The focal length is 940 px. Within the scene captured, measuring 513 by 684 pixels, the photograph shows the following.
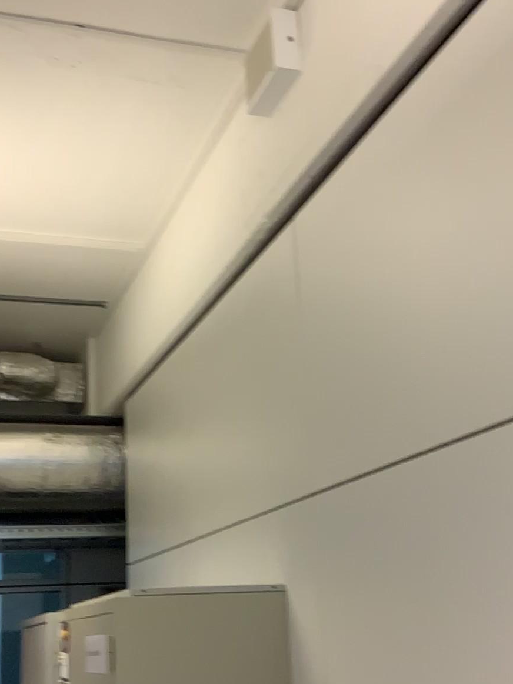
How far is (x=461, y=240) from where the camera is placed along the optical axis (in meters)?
1.98

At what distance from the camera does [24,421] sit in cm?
467

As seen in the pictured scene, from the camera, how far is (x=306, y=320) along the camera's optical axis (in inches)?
108

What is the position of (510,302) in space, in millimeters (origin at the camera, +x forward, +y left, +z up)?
(1804, -479, 74)

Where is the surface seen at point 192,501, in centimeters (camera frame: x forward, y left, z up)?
(373, 26, -64)

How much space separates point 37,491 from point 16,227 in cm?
146

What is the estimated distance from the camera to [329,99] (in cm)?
262

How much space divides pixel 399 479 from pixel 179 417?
6.21 feet

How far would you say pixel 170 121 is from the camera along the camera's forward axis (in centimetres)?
336

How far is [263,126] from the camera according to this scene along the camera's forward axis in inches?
123

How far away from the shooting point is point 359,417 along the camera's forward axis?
2.38 m

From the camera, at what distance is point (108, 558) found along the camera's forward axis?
491cm

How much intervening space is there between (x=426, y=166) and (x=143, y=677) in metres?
1.50

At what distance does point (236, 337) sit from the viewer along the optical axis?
3.31 metres

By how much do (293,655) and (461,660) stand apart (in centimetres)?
87

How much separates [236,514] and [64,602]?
202 centimetres

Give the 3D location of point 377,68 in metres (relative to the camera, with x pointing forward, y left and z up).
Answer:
(2.33, -0.29, 0.66)
